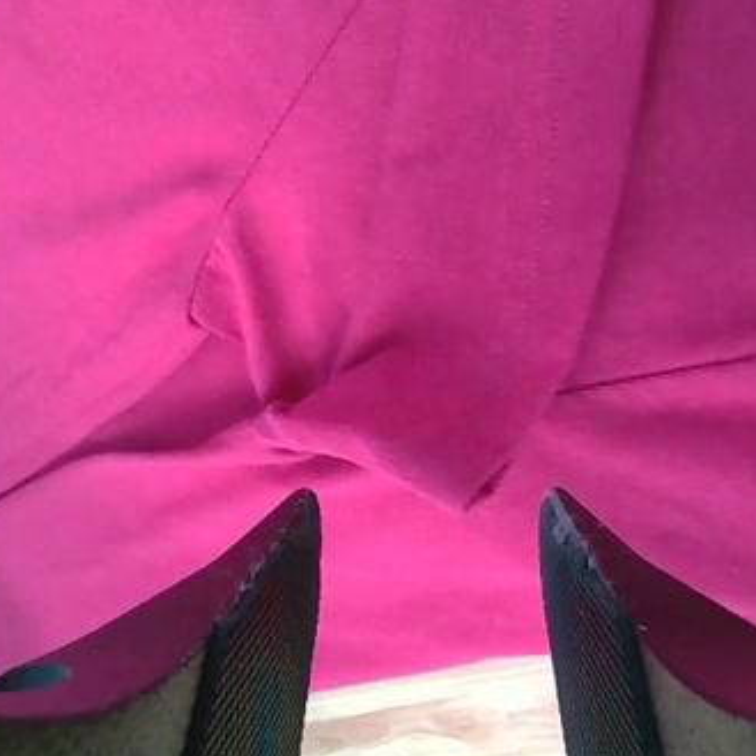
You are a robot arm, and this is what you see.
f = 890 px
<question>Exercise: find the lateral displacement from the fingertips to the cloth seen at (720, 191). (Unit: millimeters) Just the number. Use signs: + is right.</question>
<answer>+53</answer>
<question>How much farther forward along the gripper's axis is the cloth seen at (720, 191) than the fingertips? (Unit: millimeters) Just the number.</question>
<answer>53</answer>
